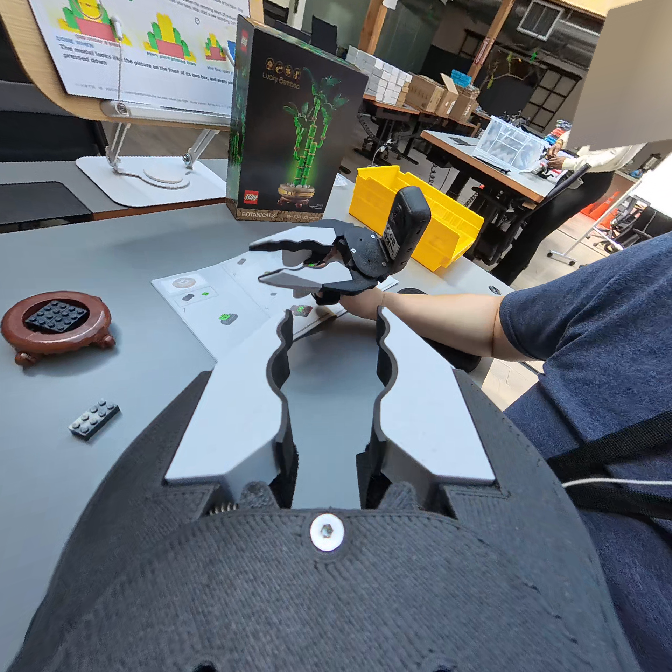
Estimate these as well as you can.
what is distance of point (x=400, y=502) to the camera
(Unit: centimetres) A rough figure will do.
6 cm.

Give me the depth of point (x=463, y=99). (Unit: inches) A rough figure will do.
193 in.

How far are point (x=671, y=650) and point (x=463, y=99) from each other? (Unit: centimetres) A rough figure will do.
671 cm.

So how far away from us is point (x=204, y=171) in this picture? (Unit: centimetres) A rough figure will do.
61 cm.

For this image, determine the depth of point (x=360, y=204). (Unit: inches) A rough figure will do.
27 in.

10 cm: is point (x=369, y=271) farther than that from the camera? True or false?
True.

